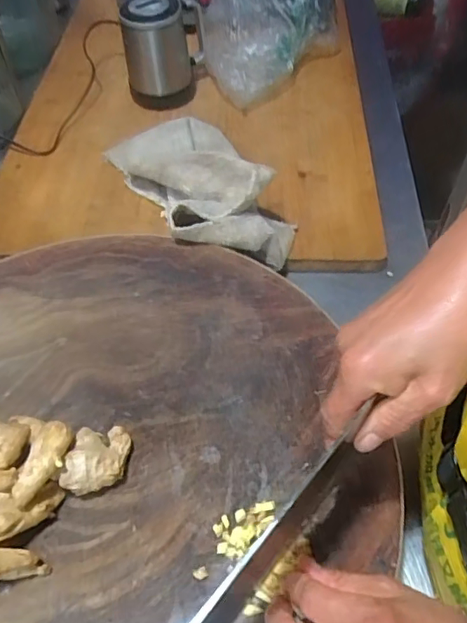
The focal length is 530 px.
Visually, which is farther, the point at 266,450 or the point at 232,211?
the point at 232,211

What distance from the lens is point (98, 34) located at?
2.725ft

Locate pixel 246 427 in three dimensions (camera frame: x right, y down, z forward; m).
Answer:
(0.011, 0.094, 0.434)

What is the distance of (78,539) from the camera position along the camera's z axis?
0.384m

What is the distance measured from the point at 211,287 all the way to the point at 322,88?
0.470 metres

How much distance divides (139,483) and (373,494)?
0.176 metres

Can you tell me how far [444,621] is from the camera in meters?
0.299

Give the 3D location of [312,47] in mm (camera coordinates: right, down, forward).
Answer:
(129, -431, 874)

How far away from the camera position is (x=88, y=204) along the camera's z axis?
0.674 m

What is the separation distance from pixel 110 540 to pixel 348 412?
0.665ft

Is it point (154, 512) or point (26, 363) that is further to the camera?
point (26, 363)

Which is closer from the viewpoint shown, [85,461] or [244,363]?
[85,461]

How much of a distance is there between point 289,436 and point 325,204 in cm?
35.6

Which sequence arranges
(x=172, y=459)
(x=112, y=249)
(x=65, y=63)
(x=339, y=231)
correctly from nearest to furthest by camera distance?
(x=172, y=459), (x=112, y=249), (x=339, y=231), (x=65, y=63)

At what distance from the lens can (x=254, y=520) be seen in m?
0.384

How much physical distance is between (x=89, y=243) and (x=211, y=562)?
33.1cm

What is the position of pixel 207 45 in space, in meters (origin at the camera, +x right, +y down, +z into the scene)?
(-0.040, -0.402, 0.810)

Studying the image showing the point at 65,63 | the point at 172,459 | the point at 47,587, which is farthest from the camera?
the point at 65,63

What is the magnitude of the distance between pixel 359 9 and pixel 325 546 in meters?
1.340

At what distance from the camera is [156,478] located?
41.0cm

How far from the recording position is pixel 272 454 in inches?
16.52

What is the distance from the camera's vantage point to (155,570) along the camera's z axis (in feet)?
1.226

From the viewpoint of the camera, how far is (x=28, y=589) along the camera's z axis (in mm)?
365
